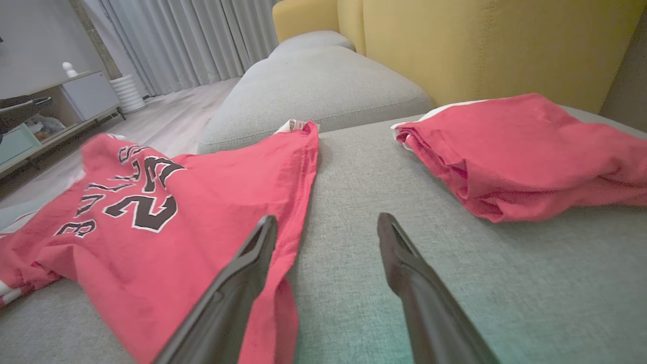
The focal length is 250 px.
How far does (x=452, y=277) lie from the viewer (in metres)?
0.141

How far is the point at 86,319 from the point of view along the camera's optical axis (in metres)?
0.158

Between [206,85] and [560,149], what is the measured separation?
3.763 m

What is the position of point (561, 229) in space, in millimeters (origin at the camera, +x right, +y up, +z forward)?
(152, -18, 154)

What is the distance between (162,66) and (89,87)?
128.7 cm

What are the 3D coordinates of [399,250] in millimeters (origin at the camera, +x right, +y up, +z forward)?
(25, -16, 84)

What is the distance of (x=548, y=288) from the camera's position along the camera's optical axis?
0.128m

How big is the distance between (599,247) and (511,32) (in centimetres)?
42.1

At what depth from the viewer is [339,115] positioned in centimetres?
52.3

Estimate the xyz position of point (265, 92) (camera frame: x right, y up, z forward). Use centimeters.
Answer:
(-15.3, 28.6, 64.9)

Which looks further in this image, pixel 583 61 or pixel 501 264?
pixel 583 61

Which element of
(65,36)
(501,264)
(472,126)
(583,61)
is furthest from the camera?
(65,36)

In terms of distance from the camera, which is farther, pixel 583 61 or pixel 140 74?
pixel 140 74

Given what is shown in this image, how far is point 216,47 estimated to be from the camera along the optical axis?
3.072 meters

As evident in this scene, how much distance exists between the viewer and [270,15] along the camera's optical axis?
2921mm

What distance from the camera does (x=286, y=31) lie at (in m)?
2.351

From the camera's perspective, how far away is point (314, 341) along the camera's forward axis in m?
0.127

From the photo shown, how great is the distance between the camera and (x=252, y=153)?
30.9 centimetres

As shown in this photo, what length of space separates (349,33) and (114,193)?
183.5 centimetres

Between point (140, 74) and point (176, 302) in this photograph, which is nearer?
point (176, 302)

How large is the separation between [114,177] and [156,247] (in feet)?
0.570

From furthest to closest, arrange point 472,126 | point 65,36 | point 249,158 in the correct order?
point 65,36 → point 249,158 → point 472,126

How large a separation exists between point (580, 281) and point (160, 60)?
4.165m
